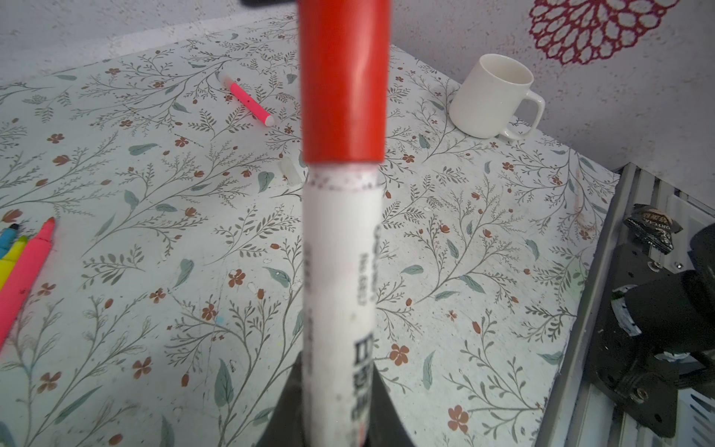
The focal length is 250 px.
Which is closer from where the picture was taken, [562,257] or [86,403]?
[86,403]

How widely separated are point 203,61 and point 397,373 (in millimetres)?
524

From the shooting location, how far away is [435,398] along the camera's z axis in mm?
216

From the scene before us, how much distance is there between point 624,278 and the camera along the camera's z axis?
29.5cm

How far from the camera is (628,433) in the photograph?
0.222 m

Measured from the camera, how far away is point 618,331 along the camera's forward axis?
260mm

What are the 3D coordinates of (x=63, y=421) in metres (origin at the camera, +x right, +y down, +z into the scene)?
(-0.196, 0.135, 0.179)

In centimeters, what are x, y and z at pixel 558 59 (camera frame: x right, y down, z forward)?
(38.7, -26.2, 43.5)

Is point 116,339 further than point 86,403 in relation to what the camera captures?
Yes

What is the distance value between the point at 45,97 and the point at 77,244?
0.820 feet

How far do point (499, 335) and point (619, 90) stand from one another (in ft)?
1.467

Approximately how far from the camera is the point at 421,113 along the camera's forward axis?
1.436 ft

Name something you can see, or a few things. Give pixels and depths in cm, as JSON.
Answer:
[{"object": "lone pink pen", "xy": [248, 101], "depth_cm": 37.6}, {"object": "red-capped pen", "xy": [340, 271], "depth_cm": 4.5}]

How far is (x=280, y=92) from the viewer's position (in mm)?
417

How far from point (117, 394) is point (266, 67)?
0.464 m

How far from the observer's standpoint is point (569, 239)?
33.0 cm

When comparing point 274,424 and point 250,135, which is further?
point 250,135

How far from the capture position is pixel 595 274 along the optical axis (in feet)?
1.002
